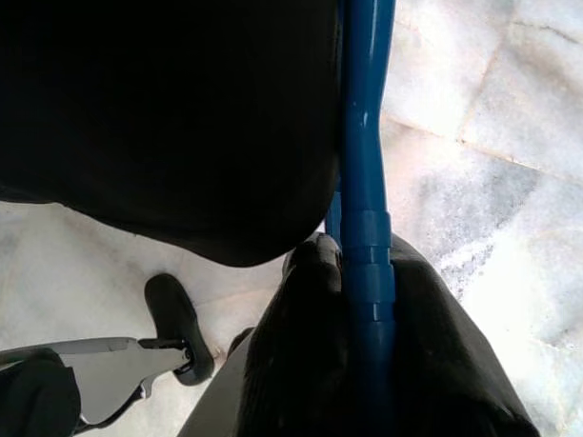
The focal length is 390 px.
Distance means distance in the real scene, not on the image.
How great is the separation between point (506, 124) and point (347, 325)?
2.046 feet

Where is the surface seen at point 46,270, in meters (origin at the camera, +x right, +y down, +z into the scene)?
(-0.424, 0.090, 0.665)

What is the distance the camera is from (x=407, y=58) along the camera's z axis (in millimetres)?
584

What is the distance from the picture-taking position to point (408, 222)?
0.60 m

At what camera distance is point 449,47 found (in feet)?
1.89

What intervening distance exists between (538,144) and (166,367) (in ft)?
2.06

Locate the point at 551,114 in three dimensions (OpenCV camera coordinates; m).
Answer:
(0.394, -0.157, 0.567)

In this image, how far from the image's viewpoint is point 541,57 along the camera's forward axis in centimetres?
56.3

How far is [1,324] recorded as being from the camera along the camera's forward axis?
2.237 feet

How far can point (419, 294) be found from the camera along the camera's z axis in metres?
0.06

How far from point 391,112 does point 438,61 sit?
0.11 meters

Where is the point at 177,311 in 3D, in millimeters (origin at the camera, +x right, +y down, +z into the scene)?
(-181, 148, 613)

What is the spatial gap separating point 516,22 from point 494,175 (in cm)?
23.3

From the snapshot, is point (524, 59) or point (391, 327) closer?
point (391, 327)

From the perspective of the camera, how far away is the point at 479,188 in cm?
58.8

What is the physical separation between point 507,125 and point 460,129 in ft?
0.23

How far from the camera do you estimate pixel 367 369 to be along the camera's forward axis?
60 millimetres

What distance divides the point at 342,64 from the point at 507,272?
0.62 m

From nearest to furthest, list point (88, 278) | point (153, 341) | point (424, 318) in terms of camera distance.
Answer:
1. point (424, 318)
2. point (153, 341)
3. point (88, 278)

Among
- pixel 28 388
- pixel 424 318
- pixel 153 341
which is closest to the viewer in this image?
pixel 424 318

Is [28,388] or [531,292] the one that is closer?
[28,388]

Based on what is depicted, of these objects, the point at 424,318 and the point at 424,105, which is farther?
the point at 424,105

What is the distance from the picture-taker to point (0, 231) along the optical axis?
0.67m
